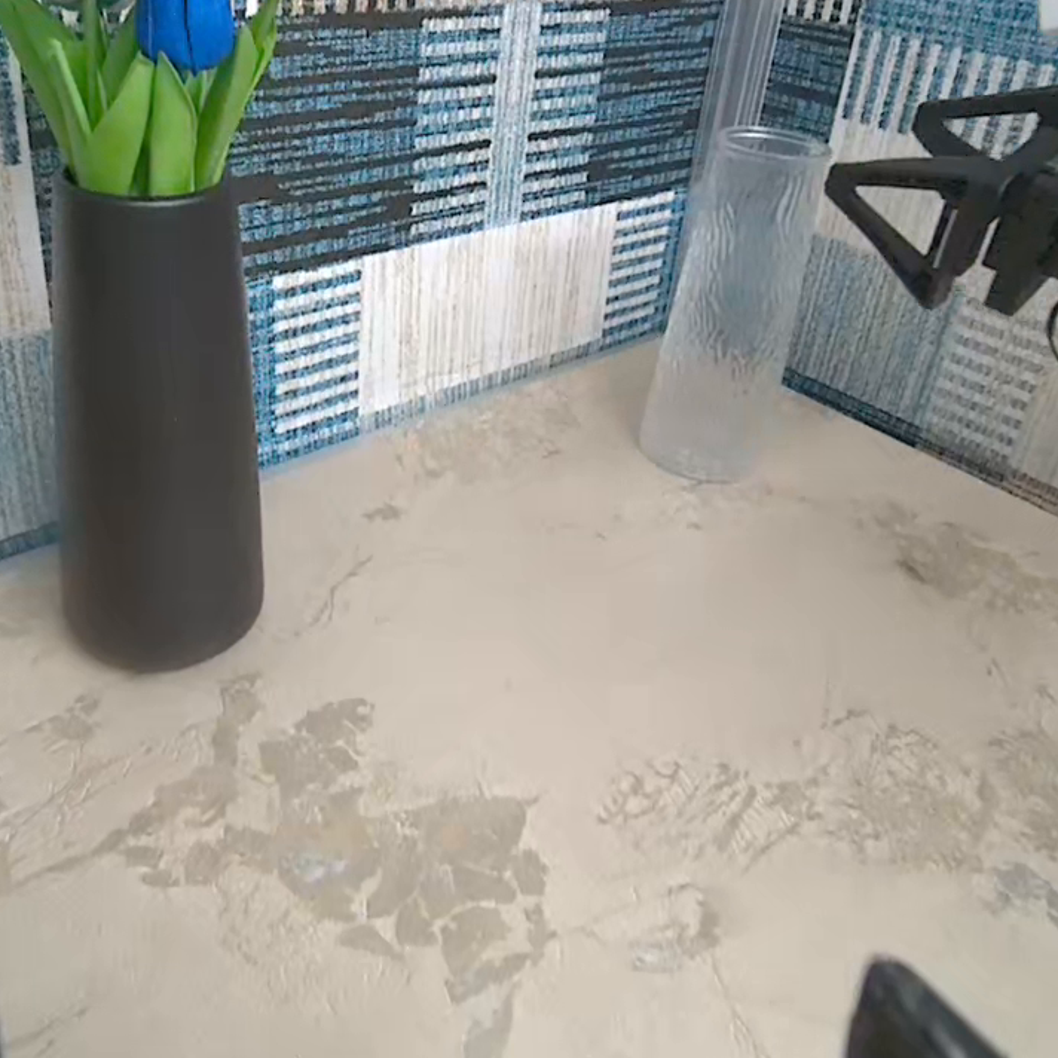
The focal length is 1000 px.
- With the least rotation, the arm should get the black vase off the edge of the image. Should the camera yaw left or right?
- Right.
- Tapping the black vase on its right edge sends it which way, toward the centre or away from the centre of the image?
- Away from the centre.
